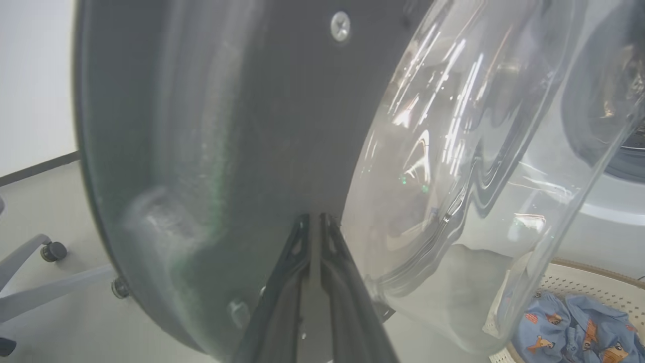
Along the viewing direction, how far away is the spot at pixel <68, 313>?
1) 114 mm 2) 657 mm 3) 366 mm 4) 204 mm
2
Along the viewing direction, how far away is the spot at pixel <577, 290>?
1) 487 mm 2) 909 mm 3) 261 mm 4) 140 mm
1
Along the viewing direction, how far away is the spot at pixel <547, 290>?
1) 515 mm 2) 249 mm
1
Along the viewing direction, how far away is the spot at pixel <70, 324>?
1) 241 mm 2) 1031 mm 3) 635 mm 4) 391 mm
3
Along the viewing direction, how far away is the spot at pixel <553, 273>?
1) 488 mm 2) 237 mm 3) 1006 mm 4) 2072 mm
1
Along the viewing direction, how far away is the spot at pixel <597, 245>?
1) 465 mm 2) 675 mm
1
